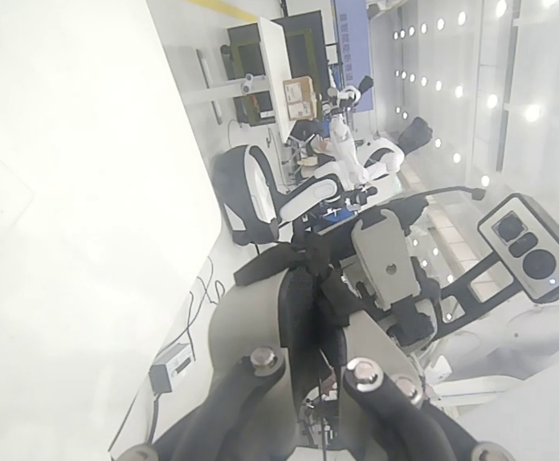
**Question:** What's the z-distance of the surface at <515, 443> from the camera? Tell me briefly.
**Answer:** 1.0 feet.

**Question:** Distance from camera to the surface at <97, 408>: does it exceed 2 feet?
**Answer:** no

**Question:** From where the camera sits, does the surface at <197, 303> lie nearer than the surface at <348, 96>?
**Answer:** yes

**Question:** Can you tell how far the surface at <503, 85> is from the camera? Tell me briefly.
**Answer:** 16.6 feet.

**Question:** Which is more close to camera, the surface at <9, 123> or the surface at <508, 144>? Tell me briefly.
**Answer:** The surface at <9, 123>, I think.

